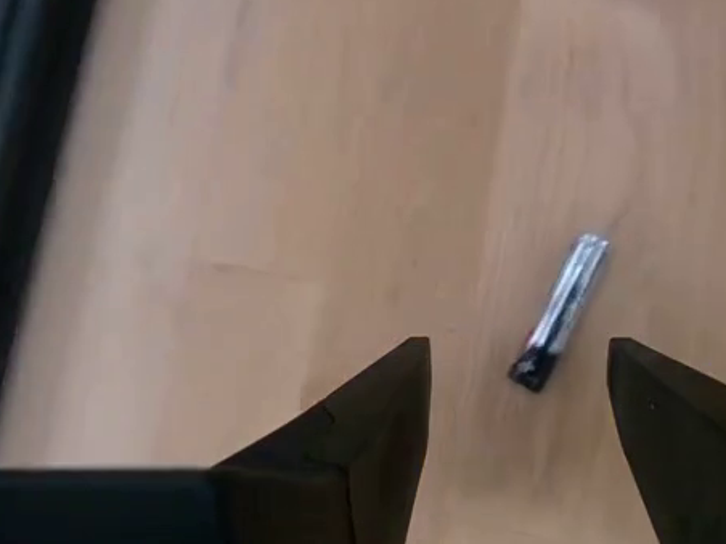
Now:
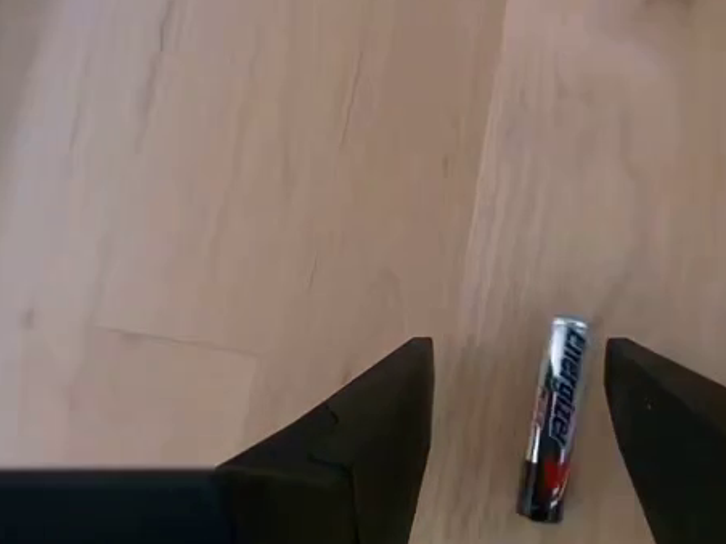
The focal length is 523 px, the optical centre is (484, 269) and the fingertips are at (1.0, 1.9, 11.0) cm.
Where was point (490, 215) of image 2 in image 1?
[512, 158]
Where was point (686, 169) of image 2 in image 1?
[684, 113]
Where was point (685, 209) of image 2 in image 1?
[681, 146]
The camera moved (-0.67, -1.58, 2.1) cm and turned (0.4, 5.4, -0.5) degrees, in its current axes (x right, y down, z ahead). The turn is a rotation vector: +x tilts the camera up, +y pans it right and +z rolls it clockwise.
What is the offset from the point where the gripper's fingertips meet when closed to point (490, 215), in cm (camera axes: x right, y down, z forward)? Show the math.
Match in image 1: (512, 158)
Lens distortion: small
With the camera's turn undone = (512, 158) rotated by (-0.4, -5.4, 0.5) degrees = (464, 162)
Shift in y = 162 − 215 = -53 px
Pixels from centre = 162 − 269 = -107 px
Depth = (focal length × move down − pixels from centre × move ahead) / shift = (523 × (-1.58) − (-107) × 2.1) / (-53) = (-826.34 − (-224.7)) / (-53) = -601.64 / (-53) = 11.4 cm
Right of the camera = (x − centre x) × depth / focal length = (490 − 484) × 11.4 / 523 = 0.1 cm
Down from the camera = (y − centre y) × depth / focal length = (215 − 269) × 11.4 / 523 = -1.2 cm
From the fingertips = (right, down, depth) − fingertips = (0.1, -1.2, 11.4) − (1.0, 1.9, 11.0) = (-0.9, -3.1, 0.4) cm
Would the fingertips close on that exact spot? no
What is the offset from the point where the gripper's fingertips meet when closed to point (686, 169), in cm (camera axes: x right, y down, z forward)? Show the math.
Match in image 1: (684, 113)
Lens distortion: small
With the camera's turn undone = (684, 113) rotated by (-0.4, -5.4, 0.5) degrees = (630, 123)
Shift in x = 630 − 686 = -56 px
Pixels from centre = 630 − 484 = 146 px
Depth = (focal length × move right − pixels from centre × move ahead) / shift = (523 × (-0.67) − 146 × 2.1) / (-56) = (-350.41 − 306.6) / (-56) = -657.01 / (-56) = 11.7 cm
Right of the camera = (x − centre x) × depth / focal length = (686 − 484) × 11.7 / 523 = 4.5 cm
Down from the camera = (y − centre y) × depth / focal length = (169 − 269) × 11.7 / 523 = -2.2 cm
From the fingertips = (right, down, depth) − fingertips = (4.5, -2.2, 11.7) − (1.0, 1.9, 11.0) = (3.5, -4.1, 0.7) cm
Would the fingertips close on that exact spot? no
